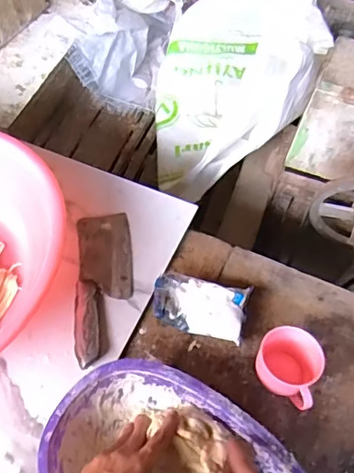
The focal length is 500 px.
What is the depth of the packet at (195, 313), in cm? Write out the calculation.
Edges: (153, 296), (244, 317)
Actual size: about 13.2 cm
Size in pixels = sqrt((244 - 153)^2 + (317 - 296)^2) = 93 px
Distance from the camera = focal length * actual size / size in pixels = 500 * 13.2 / 93 = 71.0 cm
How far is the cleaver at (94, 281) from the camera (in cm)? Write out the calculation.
Edges: (91, 216), (86, 368)
Actual size: about 21.9 cm
Size in pixels = sqrt((91 - 86)^2 + (368 - 216)^2) = 152 px
Distance from the camera = focal length * actual size / size in pixels = 500 * 21.9 / 152 = 72.0 cm
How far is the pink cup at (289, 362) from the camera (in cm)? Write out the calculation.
Edges: (301, 328), (279, 395)
Actual size: about 9.0 cm
Size in pixels = sqrt((301 - 279)^2 + (395 - 328)^2) = 71 px
Distance from the camera = focal length * actual size / size in pixels = 500 * 9.0 / 71 = 63.4 cm
